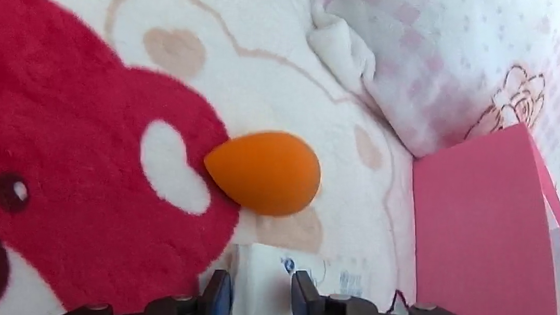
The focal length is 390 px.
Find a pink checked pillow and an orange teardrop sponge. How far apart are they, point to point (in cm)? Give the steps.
Pink checked pillow: pixel (488, 16), depth ~ 25.5 cm
Orange teardrop sponge: pixel (269, 173), depth ~ 17.0 cm
Offset across the image ~ 22.8 cm
Depth offset = 25.5 - 17.0 = 8.5 cm
Distance = sqrt(offset across the image**2 + depth offset**2) = sqrt(22.8**2 + 8.5**2) = 24.3 cm
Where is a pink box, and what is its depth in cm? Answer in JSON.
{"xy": [491, 227], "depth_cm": 24.6}
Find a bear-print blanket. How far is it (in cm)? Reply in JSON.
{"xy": [52, 41], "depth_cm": 13.2}
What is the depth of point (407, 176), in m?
0.307
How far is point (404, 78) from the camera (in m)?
0.263
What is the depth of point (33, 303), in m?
0.108
